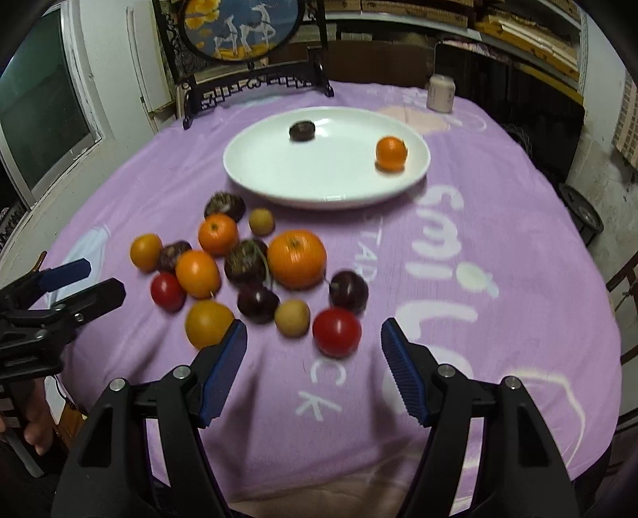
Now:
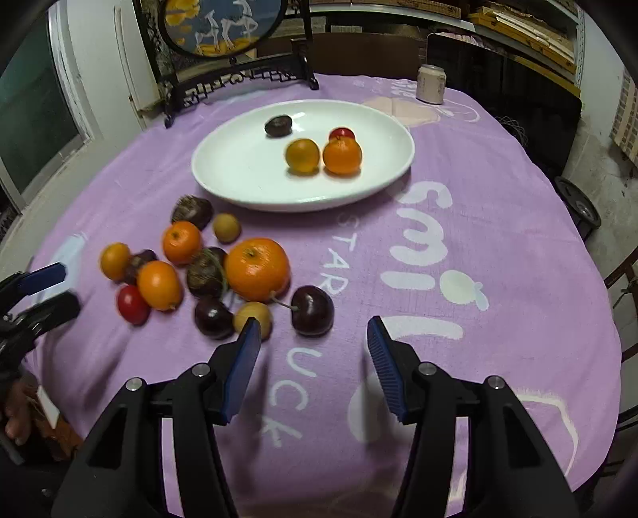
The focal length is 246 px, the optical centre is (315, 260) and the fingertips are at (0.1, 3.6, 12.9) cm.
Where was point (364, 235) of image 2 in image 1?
[388, 231]
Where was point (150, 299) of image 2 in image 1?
[189, 286]
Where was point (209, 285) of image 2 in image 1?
[250, 272]
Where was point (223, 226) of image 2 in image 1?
[259, 219]
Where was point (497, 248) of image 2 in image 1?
[504, 245]
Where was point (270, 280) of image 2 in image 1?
[311, 267]
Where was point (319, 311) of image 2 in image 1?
[356, 293]
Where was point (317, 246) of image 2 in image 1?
[347, 240]
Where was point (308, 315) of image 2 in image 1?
[347, 296]
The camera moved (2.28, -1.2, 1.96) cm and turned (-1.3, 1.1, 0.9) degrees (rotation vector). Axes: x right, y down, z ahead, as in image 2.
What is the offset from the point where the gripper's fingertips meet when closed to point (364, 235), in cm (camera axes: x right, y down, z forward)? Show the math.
Match in image 1: (388, 231)
Lens distortion: too large to triangulate
Depth by eye ≈ 20.1 cm
Right of the camera = (x − centre x) × depth ÷ focal length = (364 − 315) × 20.1 ÷ 246 = 4.0 cm
Down from the camera = (y − centre y) × depth ÷ focal length = (235 − 260) × 20.1 ÷ 246 = -2.0 cm
Offset = (right, down, depth) − fingertips = (4.0, -2.0, 20.1) − (0.1, 3.6, 12.9) = (3.9, -5.6, 7.2) cm
Would the fingertips close on that exact spot? no
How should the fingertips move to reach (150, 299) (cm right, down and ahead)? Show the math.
Match in image 1: (189, 286)
Lens distortion: too large to triangulate
Depth by eye ≈ 15.3 cm
Right of the camera ≈ -12.5 cm
Down from the camera ≈ 3.0 cm
Offset = (right, down, depth) − fingertips = (-12.5, 3.0, 15.3) − (0.1, 3.6, 12.9) = (-12.6, -0.6, 2.4) cm
Would the fingertips close on that exact spot? no
